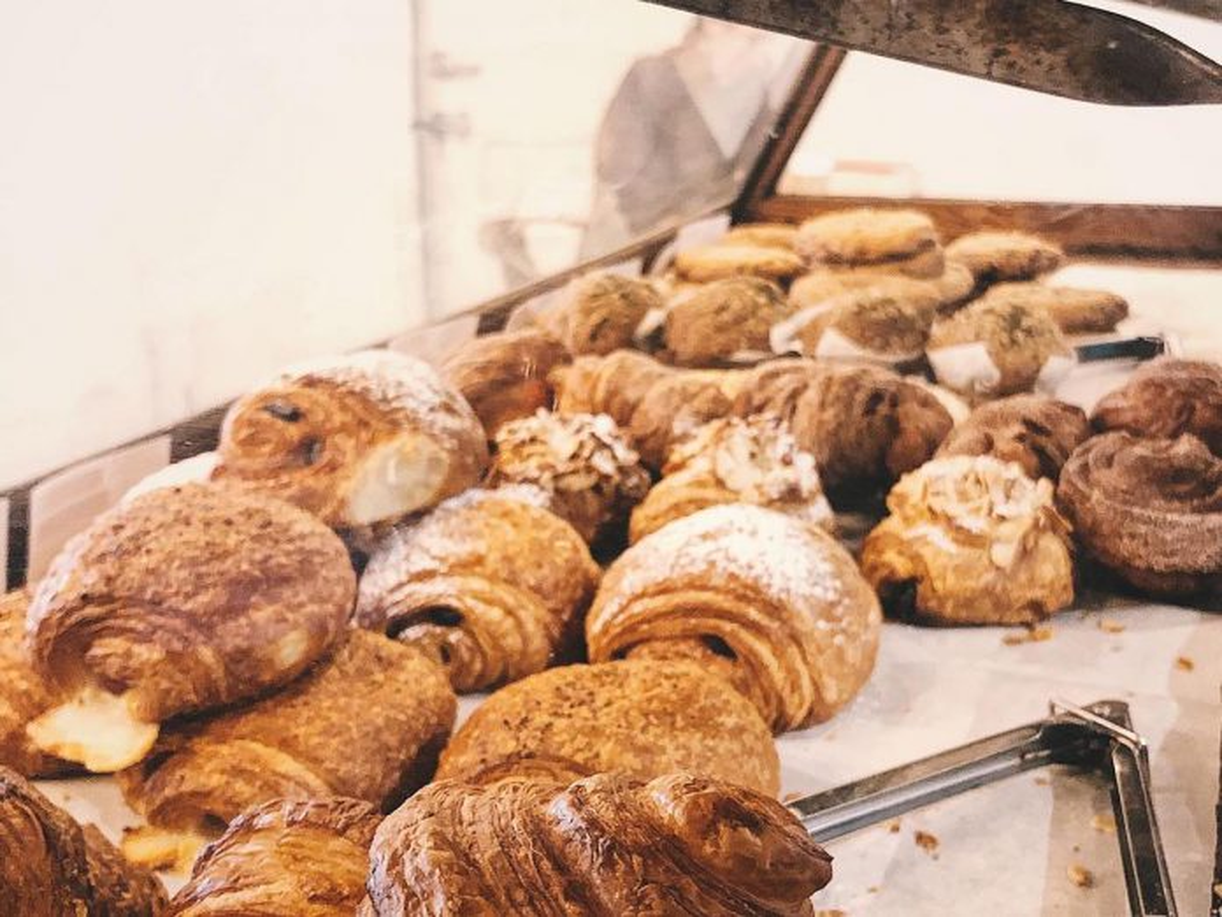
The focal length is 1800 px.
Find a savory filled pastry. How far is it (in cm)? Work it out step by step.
Pixel: (617, 728)
Edge pixels: (455, 735), (764, 728)
Size in pixels = √((764 - 455)² + (735 - 728)²) = 309 px
Real size ≈ 10.5 cm
Distance from the camera = focal length · real size / size in pixels = 1800 · 10.5 / 309 = 61.2 cm
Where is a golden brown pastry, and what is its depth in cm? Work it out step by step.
Pixel: (304, 740)
Edge pixels: (129, 800), (452, 691)
Size in pixels = √((452 - 129)² + (800 - 691)²) = 341 px
Real size ≈ 11.5 cm
Distance from the camera = focal length · real size / size in pixels = 1800 · 11.5 / 341 = 60.7 cm
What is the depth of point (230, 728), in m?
0.599
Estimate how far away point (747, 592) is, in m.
0.695
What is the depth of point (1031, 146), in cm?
73.1
